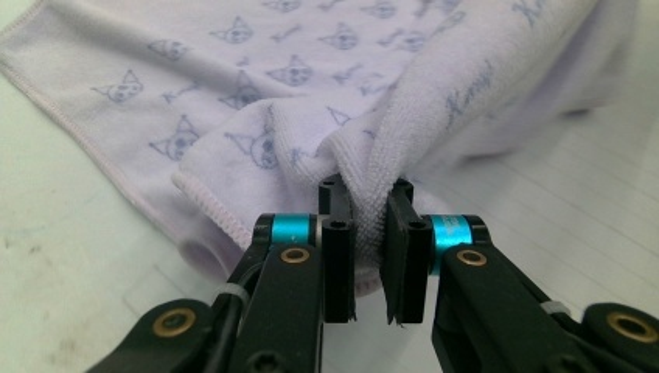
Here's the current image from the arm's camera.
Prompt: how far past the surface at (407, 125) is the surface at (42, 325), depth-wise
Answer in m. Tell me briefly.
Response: Roughly 0.034 meters farther from the camera.

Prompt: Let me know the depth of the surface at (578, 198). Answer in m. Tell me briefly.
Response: 0.206 meters, roughly.

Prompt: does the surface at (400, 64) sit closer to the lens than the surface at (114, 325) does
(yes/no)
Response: No

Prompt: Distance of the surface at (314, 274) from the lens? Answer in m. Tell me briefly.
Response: Looks like 0.066 meters.

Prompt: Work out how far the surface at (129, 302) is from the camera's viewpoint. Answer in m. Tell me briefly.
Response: 0.160 meters or so.

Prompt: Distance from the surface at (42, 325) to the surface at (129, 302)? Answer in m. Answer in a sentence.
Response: My estimate is 0.037 meters.

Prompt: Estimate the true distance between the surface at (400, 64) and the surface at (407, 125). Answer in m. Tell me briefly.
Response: Best guess: 0.150 meters.

